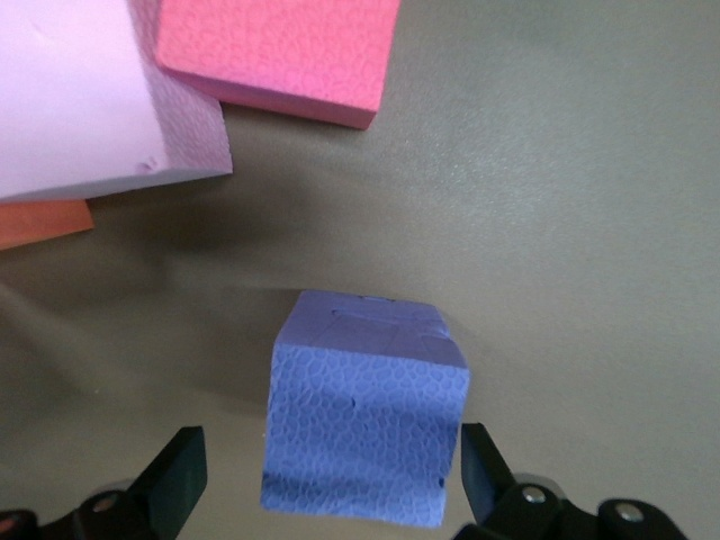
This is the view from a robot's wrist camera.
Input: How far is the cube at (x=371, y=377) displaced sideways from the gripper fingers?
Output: right: 0.5 inches
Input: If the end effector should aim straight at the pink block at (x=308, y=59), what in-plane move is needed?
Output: left: 0.1 inches / up: 4.7 inches
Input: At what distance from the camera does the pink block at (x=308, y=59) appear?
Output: 4.4 inches
